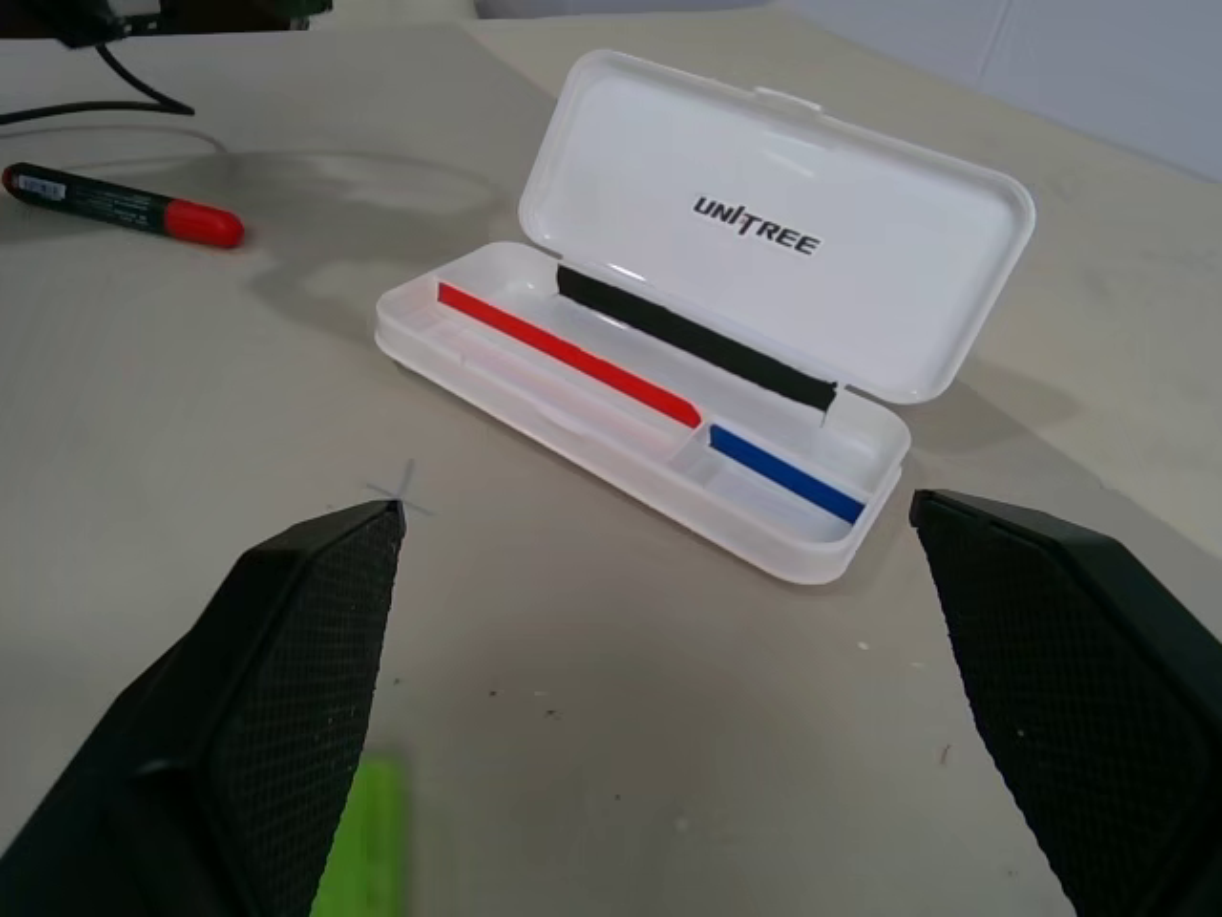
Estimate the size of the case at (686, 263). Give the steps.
Physical span ≈ 18.5 cm
Endpoints: (530, 177), (930, 397)
Span in pixels = sqrt((930 - 530)^2 + (397 - 177)^2) = 457 px
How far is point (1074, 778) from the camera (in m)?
0.07
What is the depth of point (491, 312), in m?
0.31
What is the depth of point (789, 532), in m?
0.22
